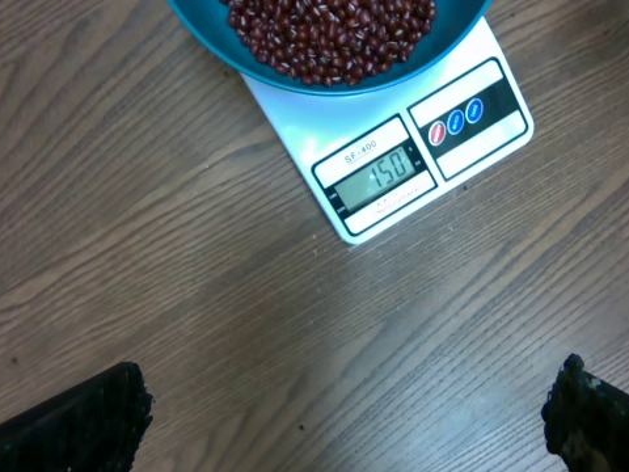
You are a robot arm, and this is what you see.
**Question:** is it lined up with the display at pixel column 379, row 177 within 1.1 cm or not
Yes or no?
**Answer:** no

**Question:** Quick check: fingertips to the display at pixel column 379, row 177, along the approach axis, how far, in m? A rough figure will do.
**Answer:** Approximately 0.20 m.

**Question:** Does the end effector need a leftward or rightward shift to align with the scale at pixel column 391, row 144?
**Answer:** Right!

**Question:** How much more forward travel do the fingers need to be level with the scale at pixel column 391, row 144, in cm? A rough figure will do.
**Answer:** About 21 cm, forward only.

